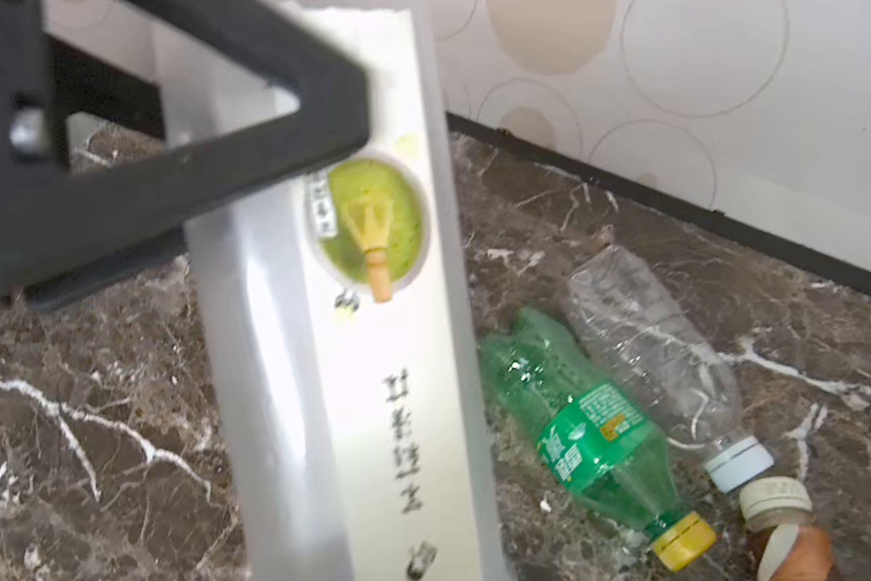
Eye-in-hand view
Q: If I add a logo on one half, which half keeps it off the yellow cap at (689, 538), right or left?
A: left
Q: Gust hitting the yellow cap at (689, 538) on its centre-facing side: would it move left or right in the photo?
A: right
